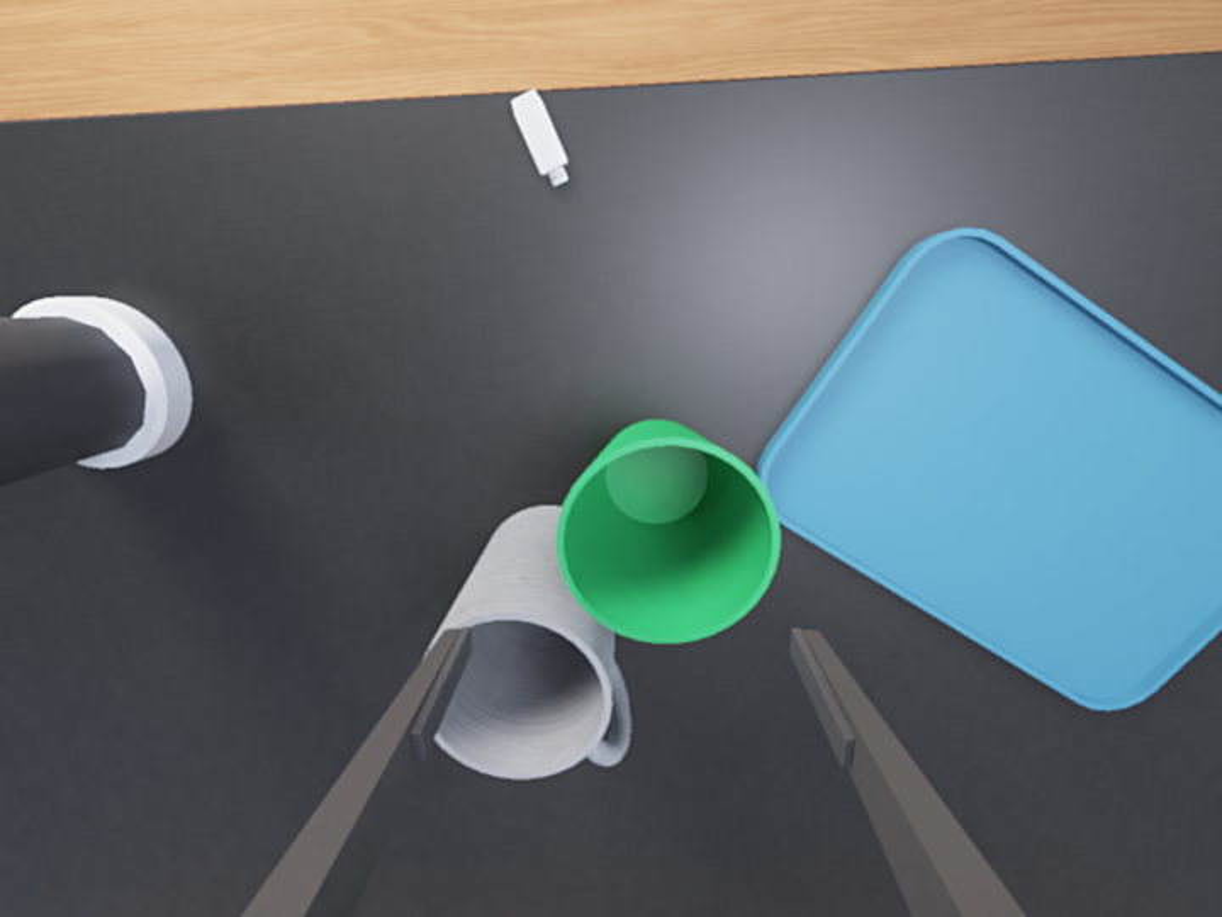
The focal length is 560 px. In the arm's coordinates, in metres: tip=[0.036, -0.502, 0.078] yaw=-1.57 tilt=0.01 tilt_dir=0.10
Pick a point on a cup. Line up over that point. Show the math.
Cup: pixel (667, 535)
Where the gripper would land: (629, 471)
Gap right in the picture ~ 0.021 m
Gap up in the picture ~ -0.033 m
Picture right, in the arm's axes = (cos(yaw), sin(yaw)) = (cos(-1.57), sin(-1.57)) = (0.001, -1.000)
Picture up, in the arm's axes = (-sin(yaw), cos(yaw)) = (1.000, 0.001)
Move = gap right * picture right + gap up * picture up = 0.021 * (0.001, -1.000) + (-0.033) * (1.000, 0.001) = (-0.033, -0.021) m
Target = tip + move = (0.036, -0.502) + (-0.033, -0.021) = (0.003, -0.523) m
Distance to move = sqrt((-0.033)**2 + (-0.021)**2) = 0.039 m
Lined up to begin with (within 0.02 m)? 0.039 >= 0.02, so no
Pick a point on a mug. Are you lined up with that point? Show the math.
Mug: pixel (530, 668)
Where the gripper would land: (629, 471)
Gap right in the picture ~ -0.054 m
Gap up in the picture ~ -0.098 m
Picture right, in the arm's axes = (cos(yaw), sin(yaw)) = (cos(-1.57), sin(-1.57)) = (0.001, -1.000)
Picture up, in the arm's axes = (-sin(yaw), cos(yaw)) = (1.000, 0.001)
Move = gap right * picture right + gap up * picture up = -0.054 * (0.001, -1.000) + (-0.098) * (1.000, 0.001) = (-0.098, 0.054) m
Target = tip + move = (0.036, -0.502) + (-0.098, 0.054) = (-0.062, -0.448) m
Distance to move = sqrt((-0.098)**2 + 0.054**2) = 0.112 m
Lined up (within 0.02 m)? 0.112 >= 0.02, so no
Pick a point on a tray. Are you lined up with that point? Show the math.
Tray: pixel (1015, 471)
Where the gripper would land: (629, 471)
Gap right in the picture ~ 0.212 m
Gap up in the picture ~ -0.002 m
Picture right, in the arm's axes = (cos(yaw), sin(yaw)) = (cos(-1.57), sin(-1.57)) = (0.001, -1.000)
Picture up, in the arm's axes = (-sin(yaw), cos(yaw)) = (1.000, 0.001)
Move = gap right * picture right + gap up * picture up = 0.212 * (0.001, -1.000) + (-0.002) * (1.000, 0.001) = (-0.002, -0.212) m
Target = tip + move = (0.036, -0.502) + (-0.002, -0.212) = (0.034, -0.714) m
Distance to move = sqrt((-0.002)**2 + (-0.212)**2) = 0.212 m
Lined up (within 0.02 m)? 0.212 >= 0.02, so no
